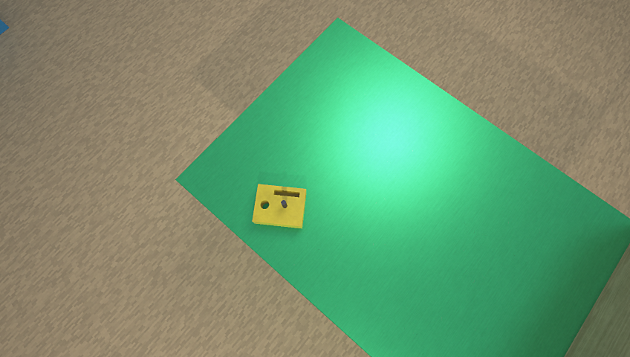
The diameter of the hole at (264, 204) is 27 millimeters.
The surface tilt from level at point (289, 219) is 0 degrees.
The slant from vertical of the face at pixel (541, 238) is 90 degrees.
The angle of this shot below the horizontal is 74 degrees.
